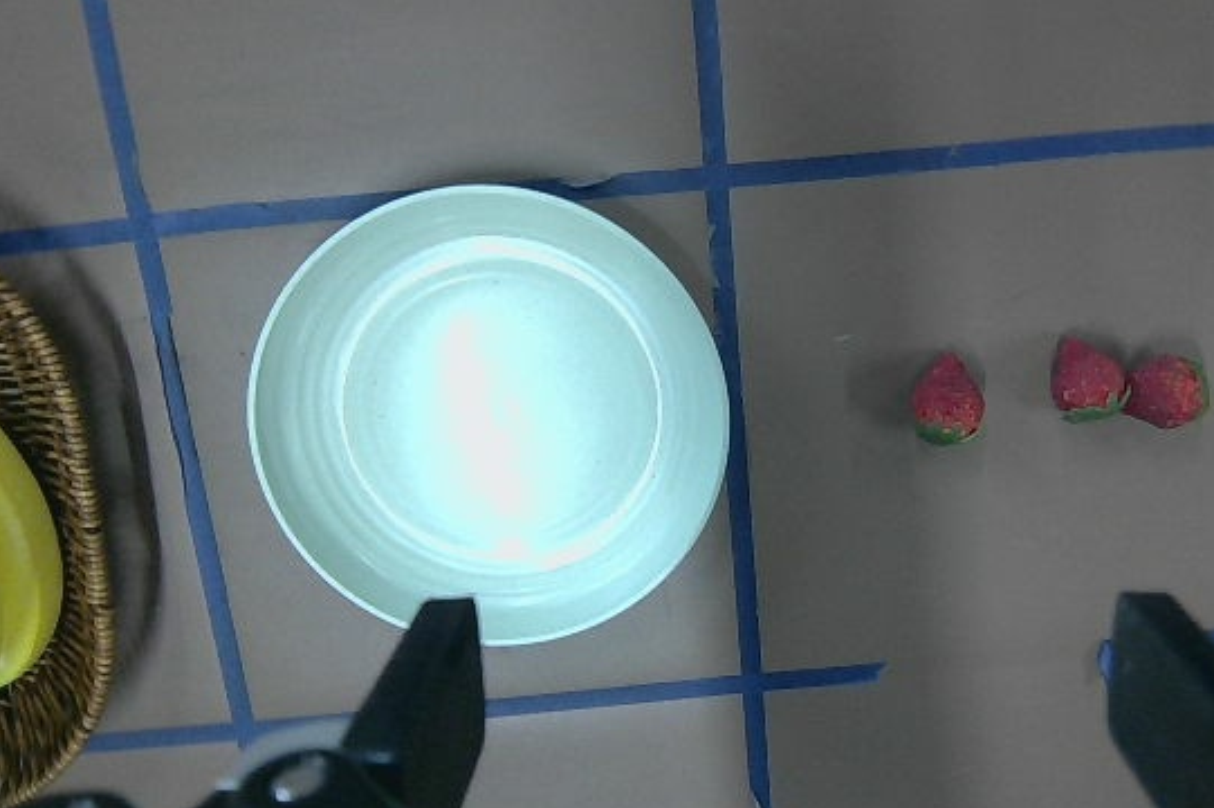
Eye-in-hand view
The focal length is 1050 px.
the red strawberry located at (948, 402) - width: 3 cm
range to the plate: 45 cm
